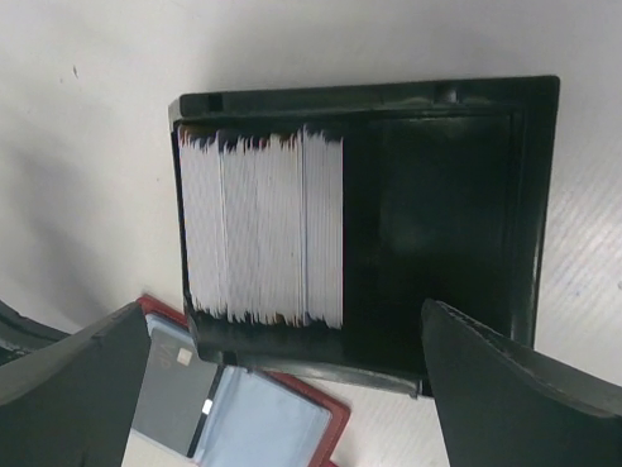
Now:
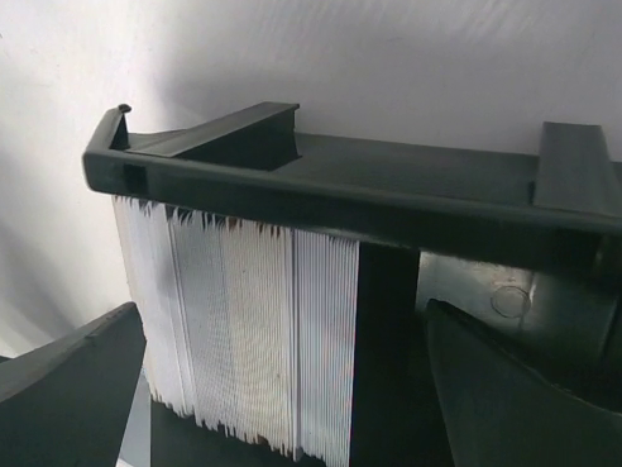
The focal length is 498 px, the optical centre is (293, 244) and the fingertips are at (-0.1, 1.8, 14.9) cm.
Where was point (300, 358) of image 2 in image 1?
[307, 237]
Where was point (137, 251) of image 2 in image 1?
[194, 184]
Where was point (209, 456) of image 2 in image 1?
[239, 336]
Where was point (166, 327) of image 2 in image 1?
[210, 242]
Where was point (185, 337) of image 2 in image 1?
[224, 248]
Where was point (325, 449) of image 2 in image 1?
[325, 310]
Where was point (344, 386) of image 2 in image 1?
[337, 254]
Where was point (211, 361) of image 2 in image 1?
[243, 260]
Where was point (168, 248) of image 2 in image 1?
[218, 177]
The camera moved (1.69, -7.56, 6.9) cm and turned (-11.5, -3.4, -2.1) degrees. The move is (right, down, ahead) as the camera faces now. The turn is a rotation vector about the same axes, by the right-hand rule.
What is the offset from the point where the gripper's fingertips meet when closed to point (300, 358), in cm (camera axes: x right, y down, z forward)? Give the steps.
Same point in image 1: (307, 237)
Lens distortion: small
With the camera's turn undone = (307, 237) rotated by (11.5, 3.4, 2.1) degrees = (340, 136)
Shift in y = 136 - 358 = -222 px
Pixels from centre = 136 - 244 = -108 px
Depth = (focal length × move down - pixels from centre × move ahead) / shift = (498 × (-7.56) - (-108) × 6.9) / (-222) = (-3764.88 - (-745.2)) / (-222) = -3019.68 / (-222) = 13.6 cm
Right of the camera = (x - centre x) × depth / focal length = (300 - 293) × 13.6 / 498 = 0.2 cm
Down from the camera = (y - centre y) × depth / focal length = (358 - 244) × 13.6 / 498 = 3.1 cm
Offset = (right, down, depth) - fingertips = (0.2, 3.1, 13.6) - (-0.1, 1.8, 14.9) = (0.3, 1.3, -1.3) cm
Between the fingers? yes
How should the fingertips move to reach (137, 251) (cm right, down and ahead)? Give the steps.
Same point in image 1: (194, 184)
Lens distortion: small
With the camera's turn undone = (194, 184) rotated by (11.5, 3.4, 2.1) degrees = (225, 77)
Shift in y = 77 - 251 = -174 px
Pixels from centre = 77 - 244 = -167 px
Depth = (focal length × move down - pixels from centre × move ahead) / shift = (498 × (-7.56) - (-167) × 6.9) / (-174) = (-3764.88 - (-1152.3)) / (-174) = -2612.58 / (-174) = 15.0 cm
Right of the camera = (x - centre x) × depth / focal length = (137 - 293) × 15.0 / 498 = -4.7 cm
Down from the camera = (y - centre y) × depth / focal length = (251 - 244) × 15.0 / 498 = 0.2 cm
Offset = (right, down, depth) - fingertips = (-4.7, 0.2, 15.0) - (-0.1, 1.8, 14.9) = (-4.6, -1.6, 0.1) cm
Between the fingers? maybe
